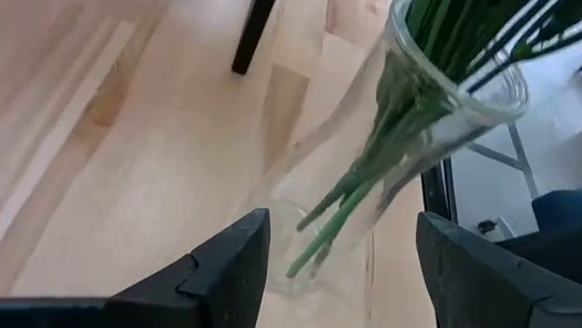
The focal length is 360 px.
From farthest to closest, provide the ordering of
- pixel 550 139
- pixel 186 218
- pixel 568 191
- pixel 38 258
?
pixel 550 139, pixel 568 191, pixel 186 218, pixel 38 258

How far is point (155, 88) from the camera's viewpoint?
22.5 centimetres

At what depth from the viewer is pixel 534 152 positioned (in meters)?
2.151

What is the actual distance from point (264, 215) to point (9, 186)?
0.135 meters

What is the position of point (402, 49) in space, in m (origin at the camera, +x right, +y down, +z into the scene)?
(0.029, -0.029, 0.090)

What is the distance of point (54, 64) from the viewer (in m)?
0.207

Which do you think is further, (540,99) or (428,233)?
(540,99)

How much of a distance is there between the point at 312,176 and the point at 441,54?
0.153 m

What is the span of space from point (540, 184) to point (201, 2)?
2.293m

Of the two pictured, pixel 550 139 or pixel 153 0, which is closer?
pixel 153 0

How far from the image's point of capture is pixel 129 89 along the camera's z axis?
217mm

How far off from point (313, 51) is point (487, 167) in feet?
6.186

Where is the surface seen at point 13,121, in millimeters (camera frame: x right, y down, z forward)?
(-134, -21, 183)

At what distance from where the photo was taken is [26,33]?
0.210m

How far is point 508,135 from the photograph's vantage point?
7.021 feet

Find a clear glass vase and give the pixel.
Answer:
[414,109]

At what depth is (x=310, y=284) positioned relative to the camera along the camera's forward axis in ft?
0.643

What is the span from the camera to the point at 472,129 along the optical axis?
96mm
